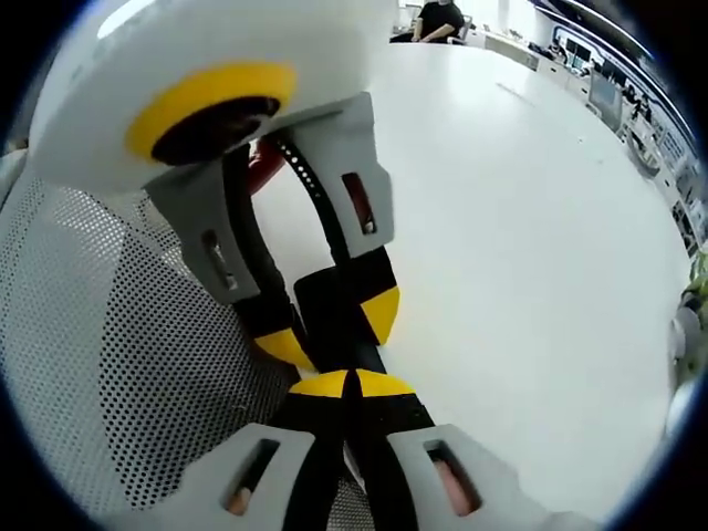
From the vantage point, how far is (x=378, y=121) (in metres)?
0.261

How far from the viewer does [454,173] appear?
207 millimetres

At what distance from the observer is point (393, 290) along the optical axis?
11.9 centimetres

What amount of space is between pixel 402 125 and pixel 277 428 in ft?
1.019

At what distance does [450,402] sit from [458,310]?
6.4 cm

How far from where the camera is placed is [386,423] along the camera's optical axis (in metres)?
0.065

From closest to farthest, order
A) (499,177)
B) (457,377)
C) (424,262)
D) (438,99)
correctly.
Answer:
(457,377) < (424,262) < (499,177) < (438,99)

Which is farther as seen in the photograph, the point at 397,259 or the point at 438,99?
the point at 438,99

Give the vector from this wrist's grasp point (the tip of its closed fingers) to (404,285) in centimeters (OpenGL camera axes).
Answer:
(2.5, 4.1, -3.4)

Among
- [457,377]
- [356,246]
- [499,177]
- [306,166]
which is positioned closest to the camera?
[306,166]

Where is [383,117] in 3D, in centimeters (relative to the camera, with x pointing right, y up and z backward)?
(4.1, 19.6, -26.3)

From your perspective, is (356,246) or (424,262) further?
(424,262)

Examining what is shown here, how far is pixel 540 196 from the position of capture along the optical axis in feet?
0.610

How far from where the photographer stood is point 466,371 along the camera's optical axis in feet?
0.425

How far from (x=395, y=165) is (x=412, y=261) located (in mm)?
109

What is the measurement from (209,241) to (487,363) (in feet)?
0.569

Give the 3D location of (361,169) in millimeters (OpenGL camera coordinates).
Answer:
(3, 35, -81)

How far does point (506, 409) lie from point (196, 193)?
8.19 inches

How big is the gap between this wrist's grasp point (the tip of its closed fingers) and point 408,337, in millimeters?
32

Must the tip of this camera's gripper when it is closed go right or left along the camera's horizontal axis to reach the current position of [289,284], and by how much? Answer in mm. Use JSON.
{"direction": "left", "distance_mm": 59}

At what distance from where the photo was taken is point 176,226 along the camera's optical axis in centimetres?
6.8

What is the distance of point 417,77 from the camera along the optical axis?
0.338 meters

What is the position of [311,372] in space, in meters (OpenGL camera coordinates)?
(-0.027, -0.069, -0.139)

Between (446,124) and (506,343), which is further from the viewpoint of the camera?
(446,124)

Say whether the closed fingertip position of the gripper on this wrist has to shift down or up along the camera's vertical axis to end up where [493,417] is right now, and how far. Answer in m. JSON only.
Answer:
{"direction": "down", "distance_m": 0.048}

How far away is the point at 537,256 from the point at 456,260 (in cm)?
8.4

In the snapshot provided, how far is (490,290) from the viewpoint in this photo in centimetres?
15.2
